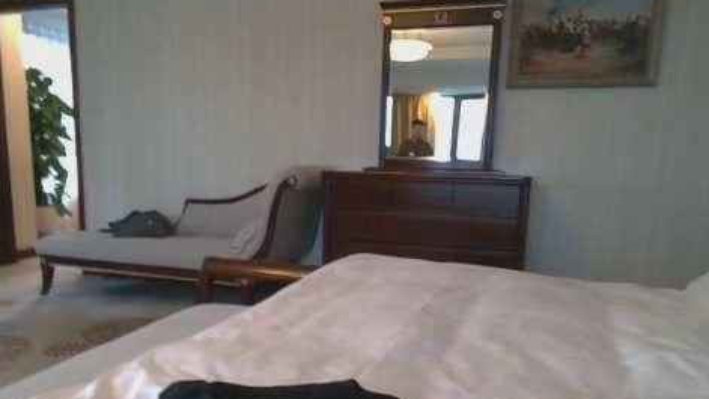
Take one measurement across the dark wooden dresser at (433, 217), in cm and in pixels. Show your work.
Physical size ≈ 107.2 cm
Edge pixels: (324, 213), (525, 221)
Size in the image = √((525 − 324)² + (221 − 213)²) = 201 px
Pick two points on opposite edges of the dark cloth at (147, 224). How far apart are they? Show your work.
Physical size ≈ 41.8 cm
Edge pixels: (109, 224), (170, 224)
Size in the image = 170 − 109 = 61 px
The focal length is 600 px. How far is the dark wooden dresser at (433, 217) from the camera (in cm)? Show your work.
Depth = focal length × physical size / size in the image = 600 × 107.2 / 201 = 320.0 cm
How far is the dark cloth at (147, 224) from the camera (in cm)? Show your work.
Depth = focal length × physical size / size in the image = 600 × 41.8 / 61 = 411.1 cm
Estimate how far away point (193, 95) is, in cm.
388.8
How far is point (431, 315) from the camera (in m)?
1.191
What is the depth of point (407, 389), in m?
0.839
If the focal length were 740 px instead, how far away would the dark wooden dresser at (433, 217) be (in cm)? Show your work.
Depth = focal length × physical size / size in the image = 740 × 107.2 / 201 = 394.7 cm
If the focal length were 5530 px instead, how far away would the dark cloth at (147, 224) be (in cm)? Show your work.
Depth = focal length × physical size / size in the image = 5530 × 41.8 / 61 = 3789.4 cm
